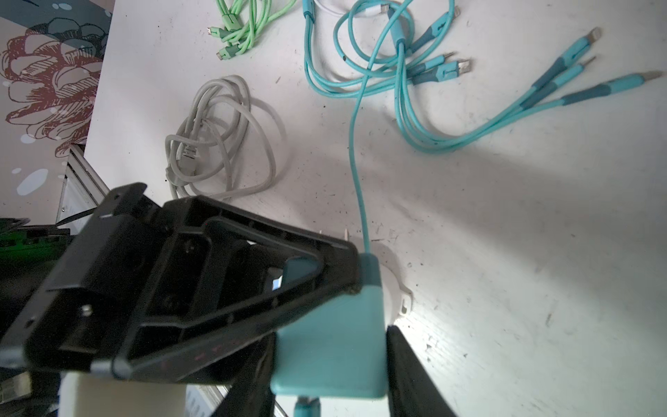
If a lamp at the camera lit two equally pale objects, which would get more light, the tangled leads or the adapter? the adapter
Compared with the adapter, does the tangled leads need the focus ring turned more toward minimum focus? no
